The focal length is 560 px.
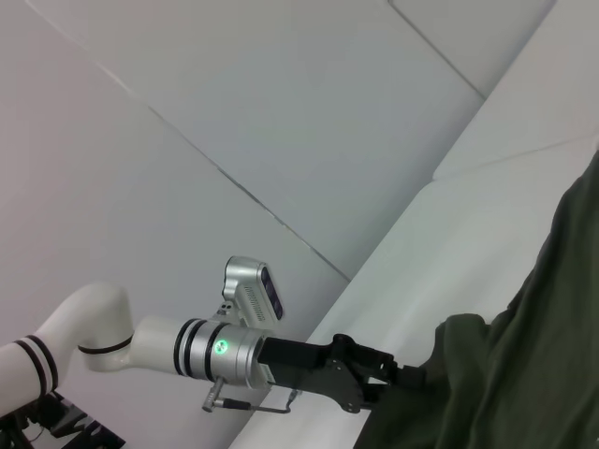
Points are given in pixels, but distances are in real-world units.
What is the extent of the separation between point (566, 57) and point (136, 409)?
0.838 meters

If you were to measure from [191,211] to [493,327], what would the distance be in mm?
595

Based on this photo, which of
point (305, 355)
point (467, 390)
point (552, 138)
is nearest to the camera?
point (467, 390)

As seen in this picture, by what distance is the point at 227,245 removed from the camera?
0.959 m

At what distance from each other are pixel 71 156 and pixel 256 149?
0.955ft

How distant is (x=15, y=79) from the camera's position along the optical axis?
849mm

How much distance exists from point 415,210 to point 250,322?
37.8 cm

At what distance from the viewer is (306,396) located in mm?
754

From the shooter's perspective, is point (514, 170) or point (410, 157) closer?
point (514, 170)

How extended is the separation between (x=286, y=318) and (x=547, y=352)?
24.70 inches

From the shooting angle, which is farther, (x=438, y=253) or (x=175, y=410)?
(x=175, y=410)

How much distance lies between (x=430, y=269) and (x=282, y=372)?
0.249 m

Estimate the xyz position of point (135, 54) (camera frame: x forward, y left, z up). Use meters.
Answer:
(0.898, 0.265, 0.271)

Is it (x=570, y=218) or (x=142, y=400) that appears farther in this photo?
(x=142, y=400)

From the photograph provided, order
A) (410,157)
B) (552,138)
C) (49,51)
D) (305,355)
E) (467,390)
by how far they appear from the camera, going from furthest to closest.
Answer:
1. (410,157)
2. (49,51)
3. (552,138)
4. (305,355)
5. (467,390)

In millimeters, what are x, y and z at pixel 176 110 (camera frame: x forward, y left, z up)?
(924, 208, 188)

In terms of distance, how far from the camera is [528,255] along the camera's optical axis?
0.539 metres

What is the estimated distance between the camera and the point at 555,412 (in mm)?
356

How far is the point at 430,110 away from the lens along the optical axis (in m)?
1.044

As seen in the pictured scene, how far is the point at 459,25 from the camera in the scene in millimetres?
1047

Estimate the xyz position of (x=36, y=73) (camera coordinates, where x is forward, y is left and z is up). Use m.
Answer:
(0.858, 0.400, 0.230)

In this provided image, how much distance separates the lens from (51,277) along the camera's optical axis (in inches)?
34.34

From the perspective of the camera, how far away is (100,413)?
2.920ft
